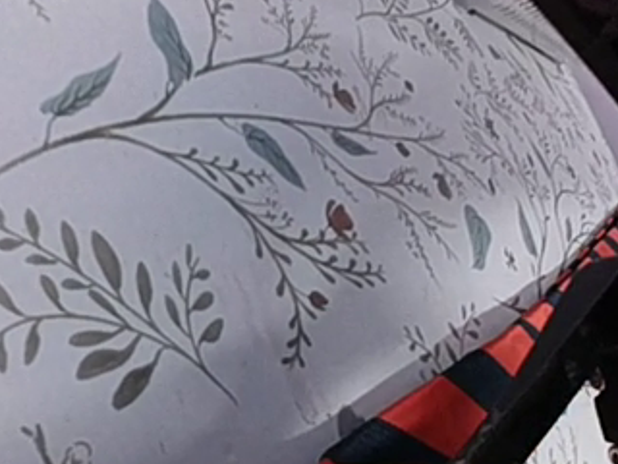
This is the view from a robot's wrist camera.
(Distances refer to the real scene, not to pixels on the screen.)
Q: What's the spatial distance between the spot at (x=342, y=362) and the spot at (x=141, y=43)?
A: roughly 0.090 meters
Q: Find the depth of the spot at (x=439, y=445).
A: roughly 0.147 meters
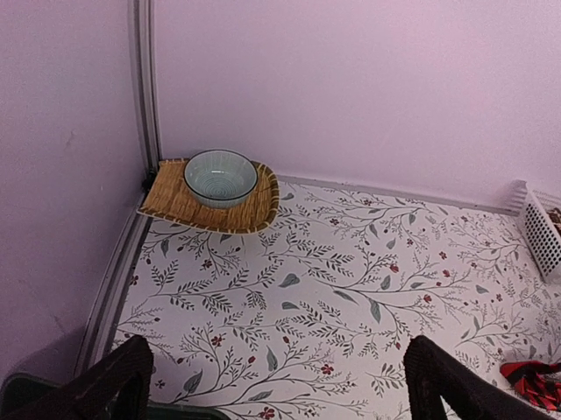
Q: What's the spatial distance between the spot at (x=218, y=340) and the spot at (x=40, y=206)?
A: roughly 0.255 meters
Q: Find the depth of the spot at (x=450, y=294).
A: roughly 0.421 meters
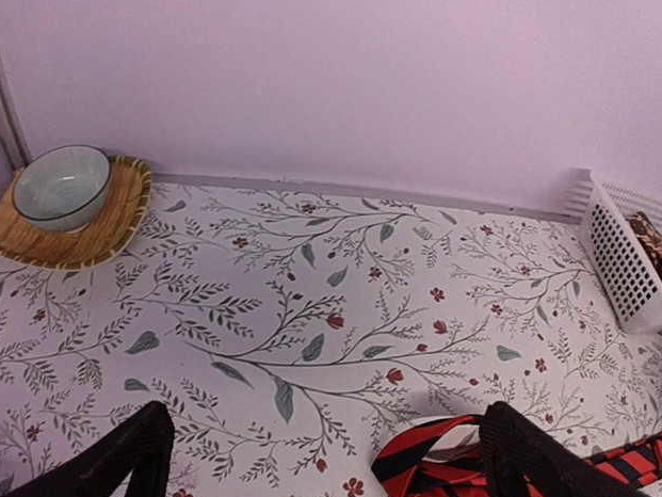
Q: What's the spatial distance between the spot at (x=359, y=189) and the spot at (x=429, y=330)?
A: roughly 0.203 meters
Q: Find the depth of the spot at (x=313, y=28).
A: roughly 0.314 meters
